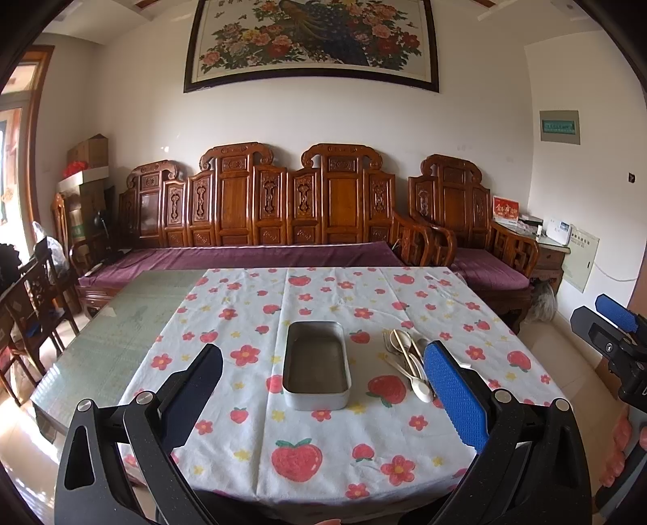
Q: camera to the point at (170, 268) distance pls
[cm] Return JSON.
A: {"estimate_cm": 120.6}
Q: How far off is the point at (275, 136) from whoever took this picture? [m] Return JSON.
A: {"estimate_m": 1.422}
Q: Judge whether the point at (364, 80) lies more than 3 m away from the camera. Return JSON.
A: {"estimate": false}
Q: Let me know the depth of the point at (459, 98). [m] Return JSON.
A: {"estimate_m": 1.284}
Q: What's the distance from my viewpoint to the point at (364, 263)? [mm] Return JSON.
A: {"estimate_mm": 1274}
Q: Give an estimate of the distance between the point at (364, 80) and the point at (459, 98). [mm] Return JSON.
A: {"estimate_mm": 733}
